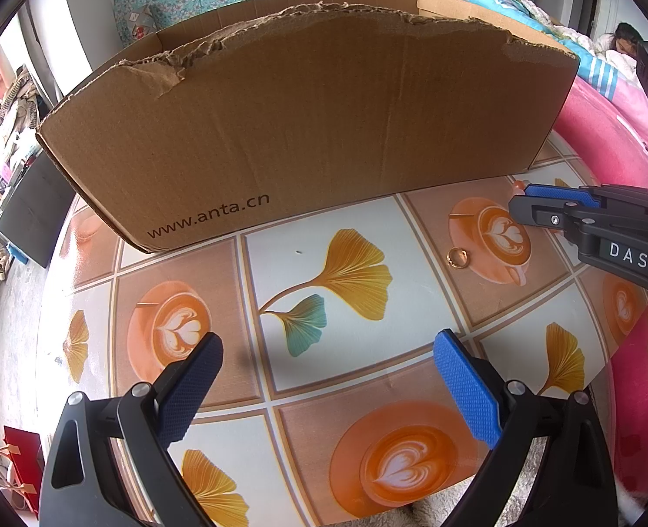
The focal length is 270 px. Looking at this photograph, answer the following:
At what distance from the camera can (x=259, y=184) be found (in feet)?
0.413

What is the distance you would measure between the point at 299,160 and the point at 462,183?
114 millimetres

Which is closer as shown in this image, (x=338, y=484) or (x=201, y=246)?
(x=338, y=484)

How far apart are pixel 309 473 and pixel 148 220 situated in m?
0.149

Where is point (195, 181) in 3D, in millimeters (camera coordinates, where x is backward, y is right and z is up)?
(-111, -60, 38)

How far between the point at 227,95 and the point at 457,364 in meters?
0.130

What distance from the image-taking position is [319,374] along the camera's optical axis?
11.3 centimetres

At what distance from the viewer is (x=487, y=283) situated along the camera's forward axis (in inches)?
4.94

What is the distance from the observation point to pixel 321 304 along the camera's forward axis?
0.422ft

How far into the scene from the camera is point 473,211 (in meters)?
0.149

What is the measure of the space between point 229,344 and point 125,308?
0.082 metres

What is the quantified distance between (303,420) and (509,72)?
19.5 centimetres

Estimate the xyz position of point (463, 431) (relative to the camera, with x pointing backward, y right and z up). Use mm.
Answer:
(-92, 63, -77)

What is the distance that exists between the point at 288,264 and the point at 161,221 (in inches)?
2.99

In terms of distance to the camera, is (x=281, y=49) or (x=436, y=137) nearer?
(x=281, y=49)

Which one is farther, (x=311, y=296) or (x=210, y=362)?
(x=311, y=296)

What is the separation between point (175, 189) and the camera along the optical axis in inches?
4.40

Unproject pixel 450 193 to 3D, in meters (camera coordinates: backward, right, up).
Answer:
(-0.156, 0.082, 0.045)

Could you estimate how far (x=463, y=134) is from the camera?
12.2cm

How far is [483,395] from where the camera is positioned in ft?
0.209

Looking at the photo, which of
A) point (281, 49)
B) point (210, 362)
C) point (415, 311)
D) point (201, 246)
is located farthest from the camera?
point (201, 246)

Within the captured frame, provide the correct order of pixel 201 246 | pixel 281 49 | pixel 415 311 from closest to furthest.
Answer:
pixel 281 49, pixel 415 311, pixel 201 246

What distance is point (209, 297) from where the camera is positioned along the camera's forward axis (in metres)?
0.135
